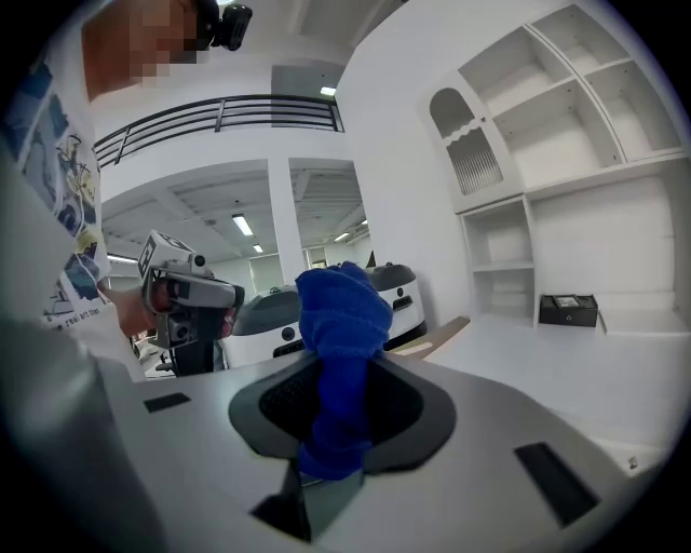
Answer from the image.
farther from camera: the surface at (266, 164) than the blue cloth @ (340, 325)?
yep
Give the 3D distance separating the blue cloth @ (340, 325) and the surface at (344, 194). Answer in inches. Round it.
130
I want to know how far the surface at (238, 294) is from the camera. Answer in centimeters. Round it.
17
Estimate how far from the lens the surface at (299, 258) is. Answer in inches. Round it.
56
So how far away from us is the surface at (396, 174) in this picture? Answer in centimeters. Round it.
120
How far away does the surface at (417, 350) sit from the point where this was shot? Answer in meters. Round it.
0.68
